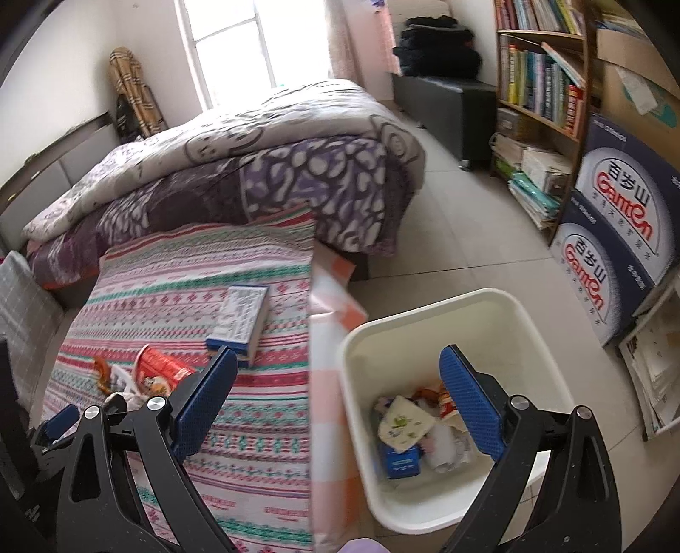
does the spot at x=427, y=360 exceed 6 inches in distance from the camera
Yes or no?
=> yes
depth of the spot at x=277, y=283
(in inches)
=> 13.3 inches
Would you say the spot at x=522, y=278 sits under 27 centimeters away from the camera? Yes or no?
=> no
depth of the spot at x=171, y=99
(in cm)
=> 176.3 centimeters
